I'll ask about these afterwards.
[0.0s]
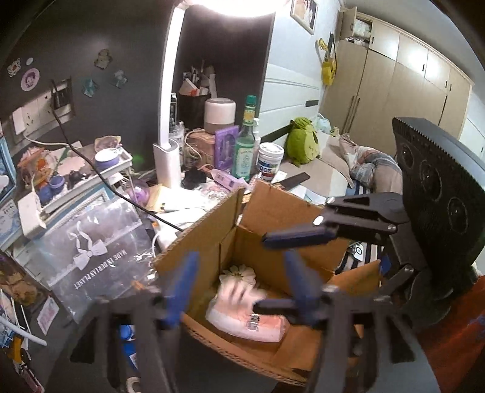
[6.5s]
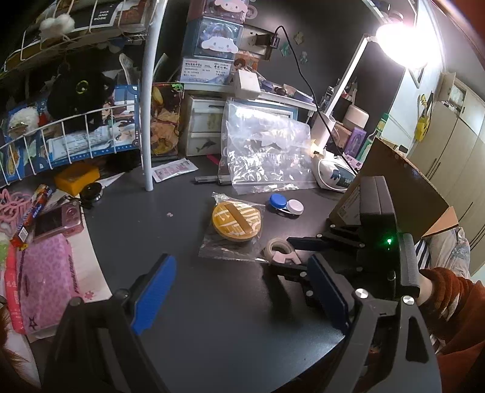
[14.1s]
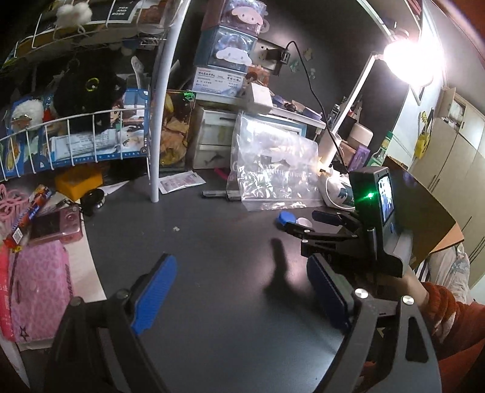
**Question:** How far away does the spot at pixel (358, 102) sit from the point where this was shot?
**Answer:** 56.5 cm.

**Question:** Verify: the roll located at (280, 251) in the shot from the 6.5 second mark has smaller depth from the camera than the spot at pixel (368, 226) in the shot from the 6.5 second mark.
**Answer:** No.

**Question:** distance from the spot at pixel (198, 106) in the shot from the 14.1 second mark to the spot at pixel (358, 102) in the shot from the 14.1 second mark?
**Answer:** 65.9 cm.

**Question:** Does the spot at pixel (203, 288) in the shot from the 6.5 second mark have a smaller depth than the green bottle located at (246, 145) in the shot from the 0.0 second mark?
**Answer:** Yes.

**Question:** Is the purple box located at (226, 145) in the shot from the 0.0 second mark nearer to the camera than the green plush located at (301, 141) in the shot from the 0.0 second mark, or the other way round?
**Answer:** The purple box.

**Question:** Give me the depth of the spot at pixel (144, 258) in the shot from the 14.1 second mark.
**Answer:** 18.9 cm.

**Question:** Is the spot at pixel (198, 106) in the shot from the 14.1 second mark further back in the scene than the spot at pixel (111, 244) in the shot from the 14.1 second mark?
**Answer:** Yes.

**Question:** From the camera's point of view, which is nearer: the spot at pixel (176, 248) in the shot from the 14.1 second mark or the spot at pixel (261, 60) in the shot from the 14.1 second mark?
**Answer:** The spot at pixel (176, 248) in the shot from the 14.1 second mark.

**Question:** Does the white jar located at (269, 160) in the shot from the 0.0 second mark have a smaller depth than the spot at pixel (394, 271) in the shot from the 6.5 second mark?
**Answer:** No.

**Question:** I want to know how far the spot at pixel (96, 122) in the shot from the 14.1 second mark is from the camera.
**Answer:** 15.7 cm.

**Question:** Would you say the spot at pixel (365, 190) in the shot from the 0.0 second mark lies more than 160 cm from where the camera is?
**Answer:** No.

